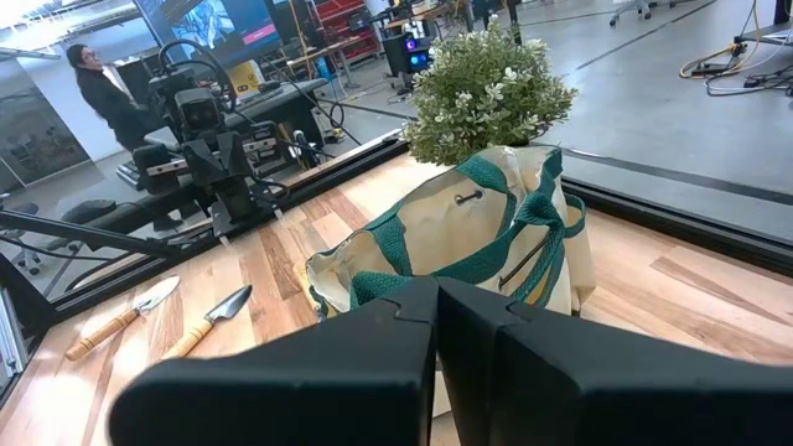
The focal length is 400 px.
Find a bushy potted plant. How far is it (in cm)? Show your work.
Position in the image: (491, 99)
Edges: (418, 116), (549, 68)
Size in pixels = √((549 − 418)² + (116 − 68)²) = 140 px
Actual size ≈ 15.3 cm
Depth = focal length × actual size ÷ size in pixels = 400 × 15.3 ÷ 140 = 43.7 cm
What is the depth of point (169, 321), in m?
0.549
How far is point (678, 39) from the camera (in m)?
3.858
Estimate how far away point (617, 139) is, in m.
2.610
